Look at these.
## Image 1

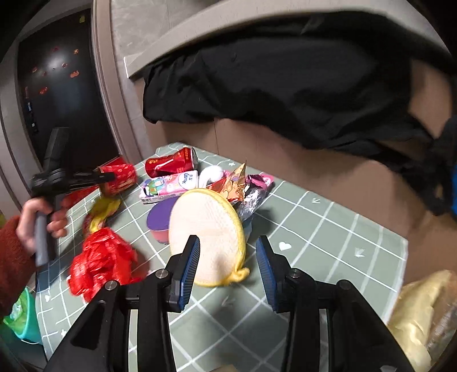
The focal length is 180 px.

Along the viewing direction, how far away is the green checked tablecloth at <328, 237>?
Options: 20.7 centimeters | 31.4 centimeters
20.7 centimeters
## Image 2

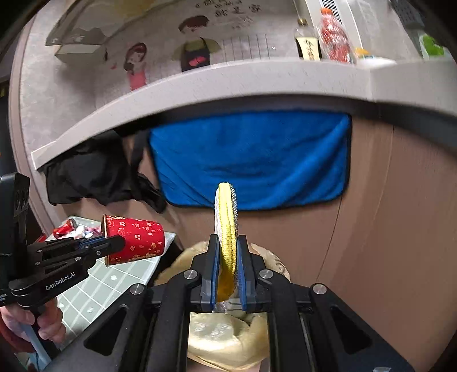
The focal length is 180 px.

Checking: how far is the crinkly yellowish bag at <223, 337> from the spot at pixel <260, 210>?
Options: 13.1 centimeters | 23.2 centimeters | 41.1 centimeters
23.2 centimeters
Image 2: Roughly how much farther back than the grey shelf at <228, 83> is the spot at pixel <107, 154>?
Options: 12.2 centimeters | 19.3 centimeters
12.2 centimeters
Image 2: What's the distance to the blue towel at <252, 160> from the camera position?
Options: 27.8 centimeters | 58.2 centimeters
27.8 centimeters
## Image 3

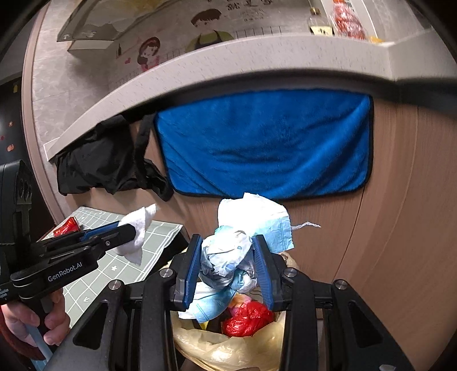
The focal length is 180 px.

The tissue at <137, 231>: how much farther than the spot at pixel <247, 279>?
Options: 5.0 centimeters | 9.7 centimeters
5.0 centimeters
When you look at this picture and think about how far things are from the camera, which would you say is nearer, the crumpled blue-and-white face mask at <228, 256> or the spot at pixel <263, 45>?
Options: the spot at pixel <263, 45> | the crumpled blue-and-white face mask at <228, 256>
the crumpled blue-and-white face mask at <228, 256>
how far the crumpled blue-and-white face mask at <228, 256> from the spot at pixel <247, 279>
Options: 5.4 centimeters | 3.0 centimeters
3.0 centimeters
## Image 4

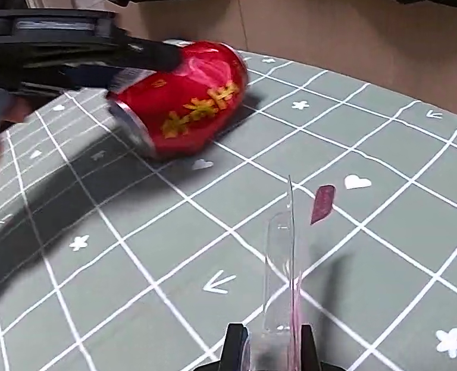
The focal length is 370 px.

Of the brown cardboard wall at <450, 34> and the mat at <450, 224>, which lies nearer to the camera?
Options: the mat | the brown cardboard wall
the mat
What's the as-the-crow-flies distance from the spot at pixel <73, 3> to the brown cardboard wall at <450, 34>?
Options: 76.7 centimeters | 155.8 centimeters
76.7 centimeters
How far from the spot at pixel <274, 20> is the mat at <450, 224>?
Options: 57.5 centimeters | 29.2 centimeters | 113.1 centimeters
29.2 centimeters
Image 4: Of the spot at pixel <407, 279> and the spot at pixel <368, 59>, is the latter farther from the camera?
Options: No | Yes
Yes
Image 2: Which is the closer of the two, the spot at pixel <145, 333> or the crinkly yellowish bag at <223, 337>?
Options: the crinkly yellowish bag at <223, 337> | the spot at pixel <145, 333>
the spot at pixel <145, 333>
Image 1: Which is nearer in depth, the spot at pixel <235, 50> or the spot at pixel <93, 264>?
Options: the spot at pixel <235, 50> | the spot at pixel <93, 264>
the spot at pixel <93, 264>
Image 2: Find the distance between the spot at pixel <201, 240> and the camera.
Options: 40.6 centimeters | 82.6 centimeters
40.6 centimeters
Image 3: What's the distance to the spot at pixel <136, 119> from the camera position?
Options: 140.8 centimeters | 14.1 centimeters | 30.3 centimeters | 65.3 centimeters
30.3 centimeters
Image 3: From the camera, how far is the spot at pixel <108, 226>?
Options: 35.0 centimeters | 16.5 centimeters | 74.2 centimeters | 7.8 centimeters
16.5 centimeters
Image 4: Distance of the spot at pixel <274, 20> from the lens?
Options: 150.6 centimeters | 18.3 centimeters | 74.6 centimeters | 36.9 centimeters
36.9 centimeters
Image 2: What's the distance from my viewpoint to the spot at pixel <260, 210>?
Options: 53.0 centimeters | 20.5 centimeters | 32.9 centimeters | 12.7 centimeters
32.9 centimeters
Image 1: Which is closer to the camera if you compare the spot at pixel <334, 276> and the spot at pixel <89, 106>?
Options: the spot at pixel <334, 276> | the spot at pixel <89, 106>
the spot at pixel <334, 276>
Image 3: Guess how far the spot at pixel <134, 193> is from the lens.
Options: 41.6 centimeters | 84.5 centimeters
41.6 centimeters
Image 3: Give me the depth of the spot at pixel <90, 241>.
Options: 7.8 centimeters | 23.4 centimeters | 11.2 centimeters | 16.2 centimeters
11.2 centimeters
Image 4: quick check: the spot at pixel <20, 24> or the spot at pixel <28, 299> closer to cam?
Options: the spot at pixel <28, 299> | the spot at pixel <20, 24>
the spot at pixel <20, 24>
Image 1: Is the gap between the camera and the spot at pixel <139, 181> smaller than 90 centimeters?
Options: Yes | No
Yes
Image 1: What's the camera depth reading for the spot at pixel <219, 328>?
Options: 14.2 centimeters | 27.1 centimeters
14.2 centimeters
